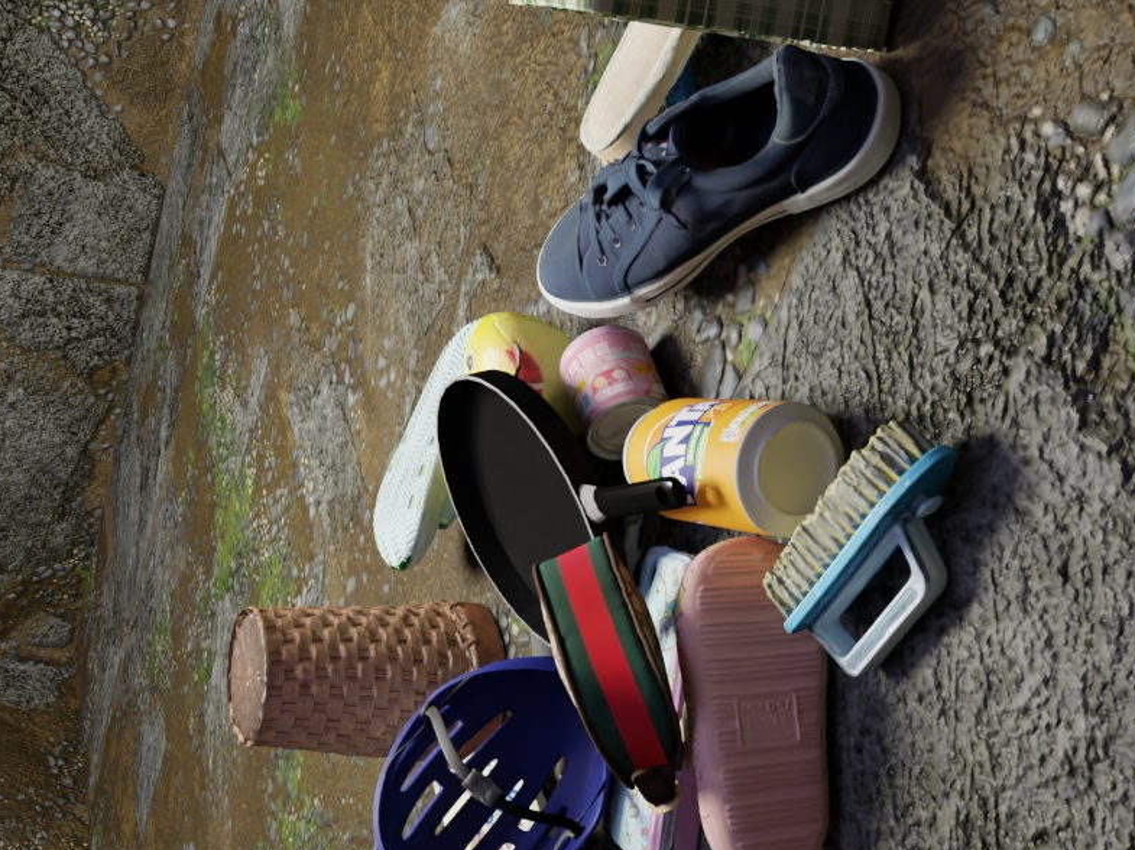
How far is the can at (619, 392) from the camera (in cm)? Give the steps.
Opposite edges: (574, 339), (620, 458)
True size parallel to the image plane ≈ 9.2 cm
Size in pixels = √((620 - 574)² + (458 - 339)²) = 128 px
Focal length ≈ 1330 px
Depth = focal length · true size / size in pixels = 1330 · 9.2 / 128 = 95.6 cm
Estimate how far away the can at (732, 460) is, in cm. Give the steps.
Opposite edges: (627, 437), (835, 476)
True size parallel to the image plane ≈ 13.1 cm
Size in pixels = √((835 - 627)² + (476 - 437)²) = 212 px
Depth = focal length · true size / size in pixels = 1330 · 13.1 / 212 = 82.2 cm
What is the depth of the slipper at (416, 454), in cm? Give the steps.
Opposite edges: (476, 320), (395, 569)
True size parallel to the image plane ≈ 24.1 cm
Size in pixels = √((476 - 395)² + (569 - 320)²) = 262 px
Depth = focal length · true size / size in pixels = 1330 · 24.1 / 262 = 122.3 cm
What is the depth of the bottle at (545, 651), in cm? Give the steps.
Opposite edges: (538, 636), (556, 777)
True size parallel to the image plane ≈ 11.1 cm
Size in pixels = √((556 - 538)² + (777 - 636)²) = 142 px
Depth = focal length · true size / size in pixels = 1330 · 11.1 / 142 = 104.0 cm
